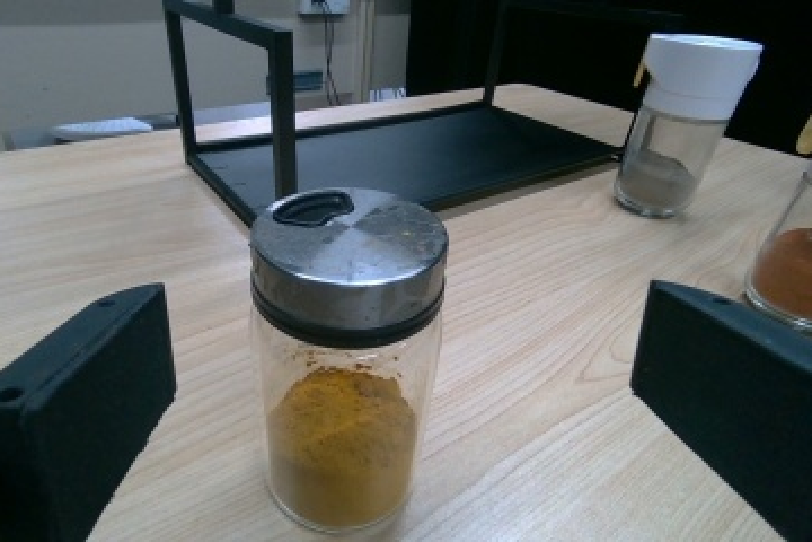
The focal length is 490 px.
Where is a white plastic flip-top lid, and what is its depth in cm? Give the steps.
Pixel: (702, 66)
Opposite edges: (651, 71), (747, 82)
Apparent span = √((747 - 651)² + (82 - 71)²) = 97 px
True span ≈ 8.2 cm
Distance = focal length · true span / apparent span = 490 · 8.2 / 97 = 41.4 cm
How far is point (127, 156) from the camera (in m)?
0.550
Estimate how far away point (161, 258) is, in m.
0.377
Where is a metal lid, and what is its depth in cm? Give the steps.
Pixel: (348, 242)
Opposite edges: (253, 267), (443, 267)
Apparent span = 443 - 253 = 190 px
True span ≈ 5.9 cm
Distance = focal length · true span / apparent span = 490 · 5.9 / 190 = 15.2 cm
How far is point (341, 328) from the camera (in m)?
0.148
